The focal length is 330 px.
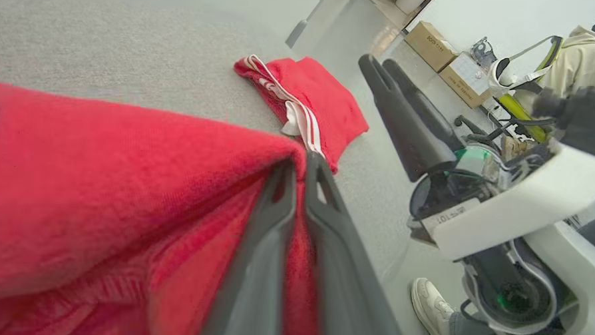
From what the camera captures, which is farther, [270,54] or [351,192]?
[270,54]

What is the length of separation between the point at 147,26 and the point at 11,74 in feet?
0.614

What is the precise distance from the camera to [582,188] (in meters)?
0.137

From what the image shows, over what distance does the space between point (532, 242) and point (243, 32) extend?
50.9 centimetres

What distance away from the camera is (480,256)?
17.4cm

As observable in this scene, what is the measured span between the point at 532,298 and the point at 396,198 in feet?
1.221

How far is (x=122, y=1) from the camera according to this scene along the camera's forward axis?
1.257 feet

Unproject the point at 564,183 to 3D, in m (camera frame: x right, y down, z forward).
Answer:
(0.116, 0.007, 0.141)

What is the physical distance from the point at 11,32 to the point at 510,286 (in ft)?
1.314

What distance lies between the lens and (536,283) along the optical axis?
16.6 cm

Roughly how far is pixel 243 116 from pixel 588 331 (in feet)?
1.097

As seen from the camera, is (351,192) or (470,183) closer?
(470,183)

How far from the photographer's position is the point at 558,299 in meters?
0.168

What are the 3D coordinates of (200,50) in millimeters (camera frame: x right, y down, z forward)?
(-128, -155, 419)

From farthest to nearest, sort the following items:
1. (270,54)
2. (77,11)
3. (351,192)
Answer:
(270,54) > (351,192) > (77,11)

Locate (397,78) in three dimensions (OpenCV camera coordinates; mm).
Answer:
(59, -52, 189)

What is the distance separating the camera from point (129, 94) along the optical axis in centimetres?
29.0

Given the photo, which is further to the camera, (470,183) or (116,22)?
(116,22)

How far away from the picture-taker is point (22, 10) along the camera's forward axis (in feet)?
0.900

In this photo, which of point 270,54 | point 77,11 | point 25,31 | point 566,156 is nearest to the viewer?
point 566,156

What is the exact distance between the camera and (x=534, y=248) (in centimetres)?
17.0

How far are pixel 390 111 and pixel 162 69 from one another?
0.267 meters

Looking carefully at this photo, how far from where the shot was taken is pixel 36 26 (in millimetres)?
273
